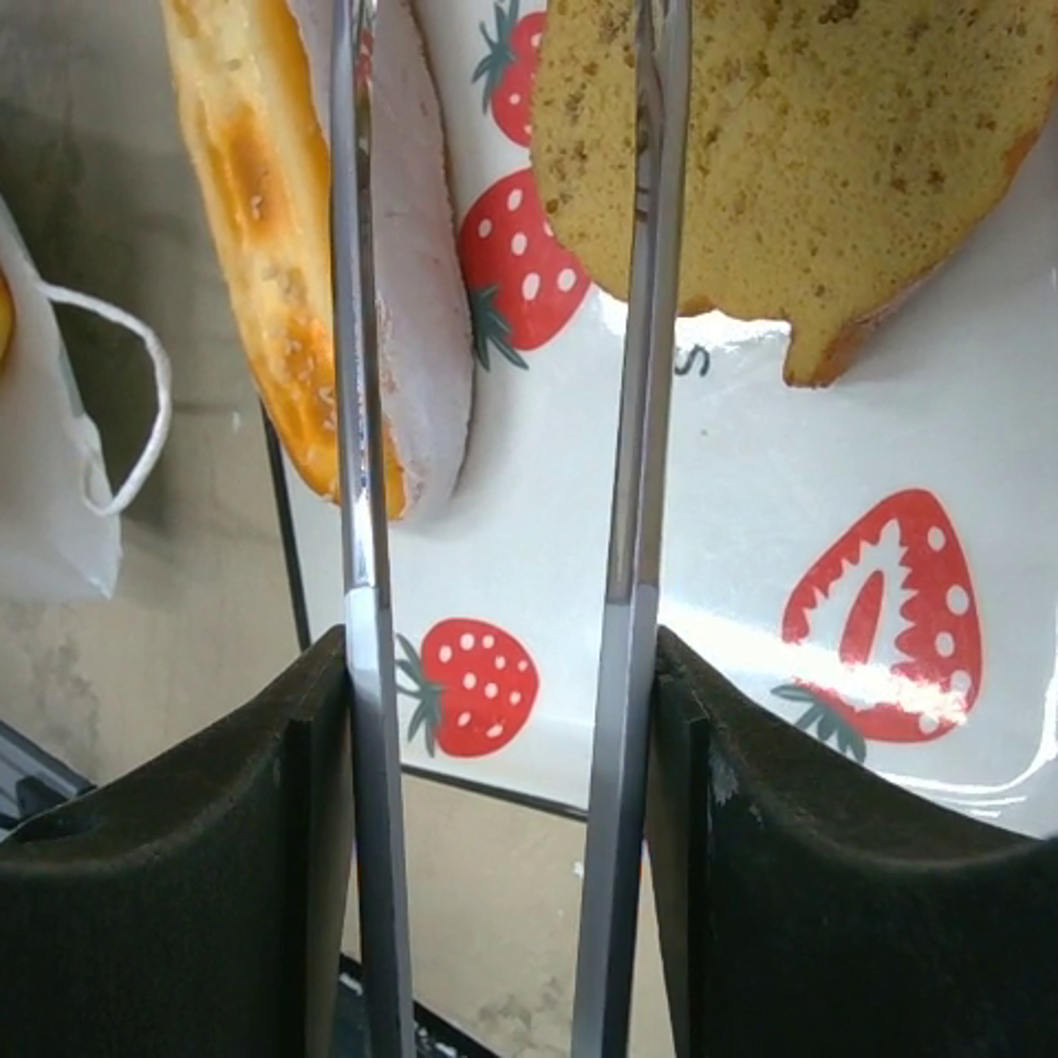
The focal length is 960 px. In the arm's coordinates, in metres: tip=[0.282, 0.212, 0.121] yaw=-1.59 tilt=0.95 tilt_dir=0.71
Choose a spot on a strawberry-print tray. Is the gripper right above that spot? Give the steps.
Strawberry-print tray: at (924, 538)
Spot straight below the gripper: (807, 529)
Error right in the picture ≈ 0.027 m
Error up in the picture ≈ 0.003 m
Picture right, in the arm's axes = (cos(yaw), sin(yaw)) = (cos(-1.59), sin(-1.59)) = (-0.019, -1.000)
Picture up, in the arm's axes = (-sin(yaw), cos(yaw)) = (1.000, -0.019)
Move = error right · picture right + error up · picture up = 0.027 · (-0.019, -1.000) + 0.003 · (1.000, -0.019) = (0.002, -0.027) m
Target = tip + move = (0.282, 0.212) + (0.002, -0.027) = (0.284, 0.185) m
Length of the move = √(0.002² + (-0.027)²) = 0.027 m
Lined up (within 0.02 m)? 0.027 ≥ 0.02, so no
